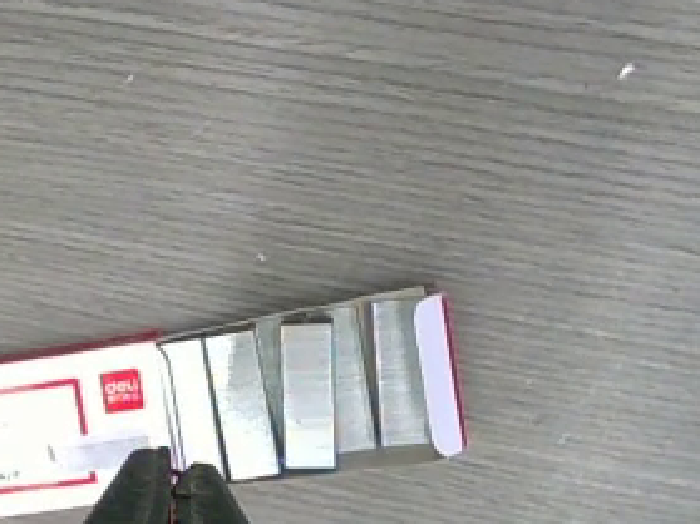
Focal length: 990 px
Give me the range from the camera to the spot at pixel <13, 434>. about 230 millimeters
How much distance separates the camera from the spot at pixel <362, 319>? about 238 millimeters
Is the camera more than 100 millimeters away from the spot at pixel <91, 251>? yep
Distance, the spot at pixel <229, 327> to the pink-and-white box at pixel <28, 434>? about 56 millimeters
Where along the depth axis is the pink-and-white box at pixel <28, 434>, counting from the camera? about 230 millimeters
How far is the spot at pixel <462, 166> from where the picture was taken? about 237 millimeters
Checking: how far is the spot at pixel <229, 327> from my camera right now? about 235 millimeters
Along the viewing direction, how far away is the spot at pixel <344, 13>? about 235 millimeters
